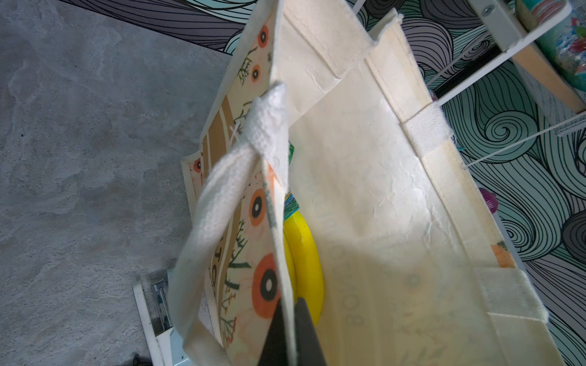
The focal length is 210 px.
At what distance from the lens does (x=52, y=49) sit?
31.4cm

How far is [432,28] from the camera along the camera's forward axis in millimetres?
573

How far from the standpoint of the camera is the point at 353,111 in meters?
0.214

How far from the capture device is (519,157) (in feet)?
2.056

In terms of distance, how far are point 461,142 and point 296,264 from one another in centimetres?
77.6

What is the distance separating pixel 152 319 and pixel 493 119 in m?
0.973

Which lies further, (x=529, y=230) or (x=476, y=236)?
(x=529, y=230)

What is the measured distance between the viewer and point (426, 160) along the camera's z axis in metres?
0.205

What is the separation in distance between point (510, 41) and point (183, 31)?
0.526m

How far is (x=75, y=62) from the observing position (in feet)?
1.054

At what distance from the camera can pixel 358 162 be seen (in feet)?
0.802

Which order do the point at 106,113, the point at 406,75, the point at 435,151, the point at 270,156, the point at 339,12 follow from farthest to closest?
the point at 106,113 → the point at 435,151 → the point at 406,75 → the point at 339,12 → the point at 270,156

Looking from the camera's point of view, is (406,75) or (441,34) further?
(441,34)

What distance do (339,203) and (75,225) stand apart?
1.101ft

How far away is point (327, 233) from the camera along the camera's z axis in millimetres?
312

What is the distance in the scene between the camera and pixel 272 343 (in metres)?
0.066

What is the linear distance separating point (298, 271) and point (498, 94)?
823mm

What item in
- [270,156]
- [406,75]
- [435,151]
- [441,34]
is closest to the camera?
[270,156]

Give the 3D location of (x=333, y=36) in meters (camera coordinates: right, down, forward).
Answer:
(0.026, -0.089, 0.137)

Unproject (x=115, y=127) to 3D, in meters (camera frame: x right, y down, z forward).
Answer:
(-0.271, -0.079, 0.313)

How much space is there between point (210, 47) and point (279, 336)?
570mm

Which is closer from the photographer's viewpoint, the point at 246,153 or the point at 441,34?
the point at 246,153

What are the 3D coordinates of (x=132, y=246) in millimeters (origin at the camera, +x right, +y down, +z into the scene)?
(-212, 78, 270)
